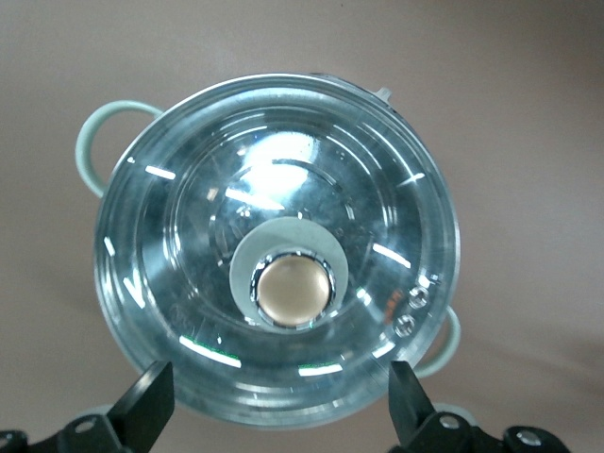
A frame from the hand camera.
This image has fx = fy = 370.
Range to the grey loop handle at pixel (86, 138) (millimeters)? 237
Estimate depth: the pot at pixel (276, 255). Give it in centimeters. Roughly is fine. 19
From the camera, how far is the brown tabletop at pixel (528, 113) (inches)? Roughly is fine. 15
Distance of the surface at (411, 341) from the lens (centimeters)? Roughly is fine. 27
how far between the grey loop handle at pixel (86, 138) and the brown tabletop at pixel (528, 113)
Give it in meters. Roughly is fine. 0.41
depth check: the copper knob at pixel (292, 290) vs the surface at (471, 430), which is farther copper knob at pixel (292, 290)
